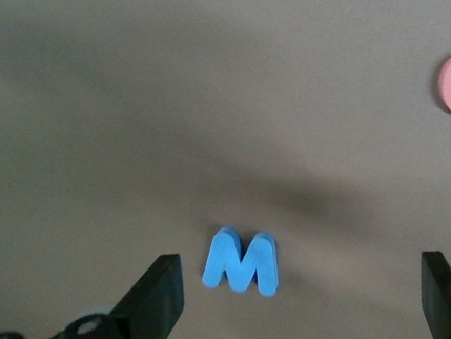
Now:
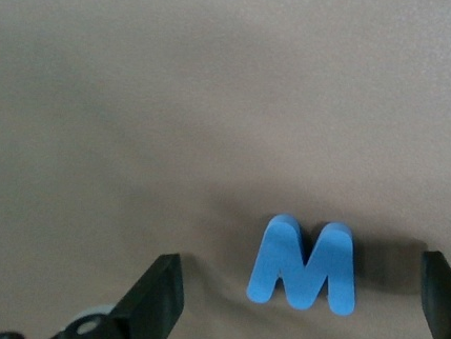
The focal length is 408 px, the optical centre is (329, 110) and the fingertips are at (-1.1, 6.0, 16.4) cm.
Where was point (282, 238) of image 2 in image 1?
[225, 244]
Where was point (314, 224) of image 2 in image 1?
[249, 233]
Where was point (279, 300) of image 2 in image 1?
[223, 286]
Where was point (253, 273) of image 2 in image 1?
[206, 267]
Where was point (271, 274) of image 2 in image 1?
[218, 268]
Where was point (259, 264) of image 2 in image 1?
[209, 261]
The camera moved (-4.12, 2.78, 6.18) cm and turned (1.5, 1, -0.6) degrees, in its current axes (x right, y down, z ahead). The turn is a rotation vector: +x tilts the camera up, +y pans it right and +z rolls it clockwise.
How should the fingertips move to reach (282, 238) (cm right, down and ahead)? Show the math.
In image 1: (225, 244)
Lens distortion: small
Corrected for the turn = (225, 244) rotated by (-1.5, -1, 0.6) degrees = (215, 255)
Disparity in x = 215 - 282 = -67 px
Pixels from centre = 215 - 329 = -114 px
Depth = (focal length * move right - pixels from centre * move ahead) / disparity = (408 * (-4.12) - (-114) * 6.18) / (-67) = (-1680.96 - (-704.52)) / (-67) = -976.44 / (-67) = 14.6 cm
Right of the camera = (x - centre x) * depth / focal length = (282 - 329) * 14.6 / 408 = -1.7 cm
Down from the camera = (y - centre y) * depth / focal length = (238 - 110) * 14.6 / 408 = 4.6 cm
Offset = (right, down, depth) - fingertips = (-1.7, 4.6, 14.6) - (-1.1, 6.0, 16.4) = (-0.6, -1.4, -1.8) cm
Would closing now pinch that exact spot? maybe
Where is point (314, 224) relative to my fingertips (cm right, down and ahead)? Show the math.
In image 1: (249, 233)
Lens distortion: small
Corrected for the turn = (249, 233) rotated by (-1.5, -1, 0.6) degrees = (240, 244)
Disparity in x = 240 - 314 = -74 px
Pixels from centre = 240 - 329 = -89 px
Depth = (focal length * move right - pixels from centre * move ahead) / disparity = (408 * (-4.12) - (-89) * 6.18) / (-74) = (-1680.96 - (-550.02)) / (-74) = -1130.94 / (-74) = 15.3 cm
Right of the camera = (x - centre x) * depth / focal length = (314 - 329) * 15.3 / 408 = -0.6 cm
Down from the camera = (y - centre y) * depth / focal length = (224 - 110) * 15.3 / 408 = 4.3 cm
Offset = (right, down, depth) - fingertips = (-0.6, 4.3, 15.3) - (-1.1, 6.0, 16.4) = (0.5, -1.7, -1.1) cm
Would closing now pinch that exact spot? maybe
